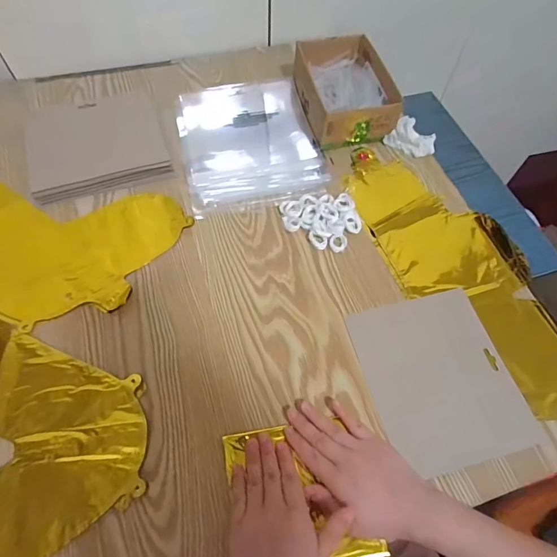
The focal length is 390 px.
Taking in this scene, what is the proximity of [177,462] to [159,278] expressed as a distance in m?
0.220

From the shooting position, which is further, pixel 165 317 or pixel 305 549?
pixel 165 317

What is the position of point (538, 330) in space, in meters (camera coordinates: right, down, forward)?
(0.327, 0.065, 0.493)

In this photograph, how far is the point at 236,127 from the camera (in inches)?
25.02

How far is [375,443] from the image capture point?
404mm

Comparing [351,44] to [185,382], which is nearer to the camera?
[185,382]

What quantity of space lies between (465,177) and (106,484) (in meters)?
0.694

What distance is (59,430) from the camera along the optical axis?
16.00 inches

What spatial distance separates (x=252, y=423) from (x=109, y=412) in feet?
0.501

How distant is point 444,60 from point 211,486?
1.081 m

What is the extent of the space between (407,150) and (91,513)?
63.0cm

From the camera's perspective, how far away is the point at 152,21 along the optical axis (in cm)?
67.5

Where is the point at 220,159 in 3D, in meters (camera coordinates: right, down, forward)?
(-0.089, -0.184, 0.604)

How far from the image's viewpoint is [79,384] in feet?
1.413

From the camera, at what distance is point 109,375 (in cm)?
43.7

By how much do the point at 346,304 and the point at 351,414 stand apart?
0.446 ft

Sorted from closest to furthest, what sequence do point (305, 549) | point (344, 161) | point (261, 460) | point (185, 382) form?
point (305, 549), point (261, 460), point (185, 382), point (344, 161)

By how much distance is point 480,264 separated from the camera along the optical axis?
0.533m

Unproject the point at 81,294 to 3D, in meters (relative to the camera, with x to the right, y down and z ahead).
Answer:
(-0.244, 0.020, 0.484)

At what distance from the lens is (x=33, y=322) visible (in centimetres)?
46.4

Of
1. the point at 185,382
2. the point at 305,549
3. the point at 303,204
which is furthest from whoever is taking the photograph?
the point at 303,204

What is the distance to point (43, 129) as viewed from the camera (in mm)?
611

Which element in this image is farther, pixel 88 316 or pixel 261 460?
pixel 88 316
